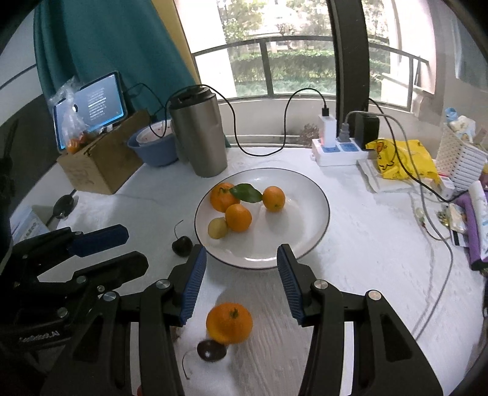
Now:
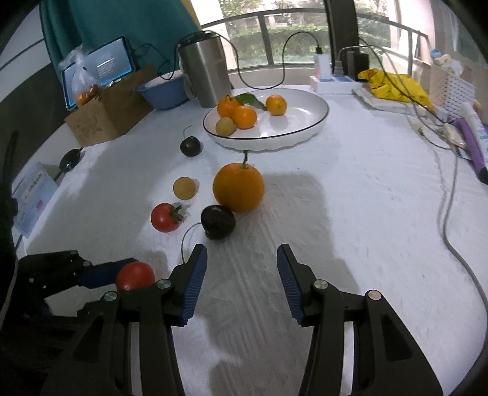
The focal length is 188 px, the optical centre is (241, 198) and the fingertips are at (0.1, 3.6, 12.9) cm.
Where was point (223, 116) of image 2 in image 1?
[216, 209]
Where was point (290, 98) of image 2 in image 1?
[290, 188]
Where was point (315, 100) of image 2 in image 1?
[316, 193]
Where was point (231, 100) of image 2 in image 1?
[225, 192]
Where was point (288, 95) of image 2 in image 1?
[288, 182]
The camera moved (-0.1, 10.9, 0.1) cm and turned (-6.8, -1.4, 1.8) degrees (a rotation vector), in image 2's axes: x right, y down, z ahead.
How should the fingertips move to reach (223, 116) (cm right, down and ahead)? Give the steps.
In image 1: (216, 209)
Lens distortion: too large to triangulate
Depth: about 26.7 cm
Right of the camera: about -2.7 cm
Down from the camera: about -12.6 cm
From the fingertips = (right, down, depth) - fingertips = (-2.7, -12.6, 26.7) - (0.1, 3.6, 12.9) = (-2.8, -16.2, 13.8) cm
Is that point where the fingertips would close? no
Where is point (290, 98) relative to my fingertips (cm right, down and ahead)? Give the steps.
In image 1: (290, 188)
Lens distortion: too large to triangulate
Depth: about 27.2 cm
Right of the camera: about 8.2 cm
Down from the camera: about -16.6 cm
From the fingertips = (right, down, depth) - fingertips = (8.2, -16.6, 27.2) - (0.1, 3.6, 12.9) = (8.1, -20.2, 14.3) cm
Is that point where the fingertips would close? no
